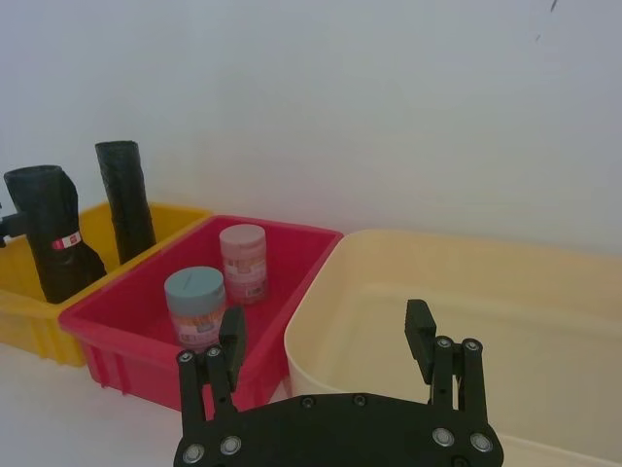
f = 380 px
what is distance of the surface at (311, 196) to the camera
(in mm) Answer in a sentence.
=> The camera sees the surface at (311, 196) at a depth of 505 mm.
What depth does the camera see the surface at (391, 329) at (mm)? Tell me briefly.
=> The surface at (391, 329) sits 394 mm from the camera.
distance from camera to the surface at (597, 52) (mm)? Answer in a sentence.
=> Seen from the camera, the surface at (597, 52) lies at a depth of 329 mm.
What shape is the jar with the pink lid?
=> Cylindrical
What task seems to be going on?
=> A gripper seems to be sorting or moving items between bins.
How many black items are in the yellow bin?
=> Two black items
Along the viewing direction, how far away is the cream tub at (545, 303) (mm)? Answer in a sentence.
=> The image puts the cream tub at (545, 303) at a depth of 402 mm.
